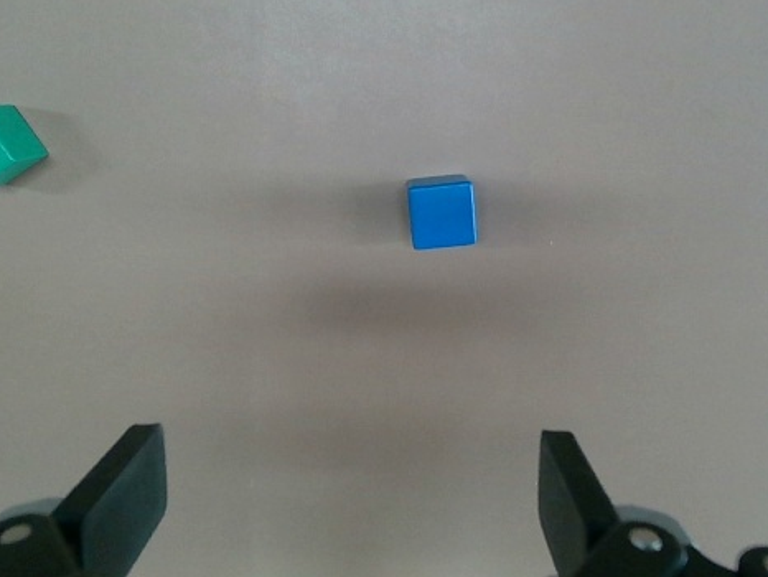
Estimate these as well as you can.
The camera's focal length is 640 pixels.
Measure the sideways offset of the blue cube at pixel (444, 213) from the jaws.
Answer:
Right by 0.048 metres.
find the forward offset of the blue cube at pixel (444, 213) from the fingertips along the gripper's axis
Answer:
0.334 metres.
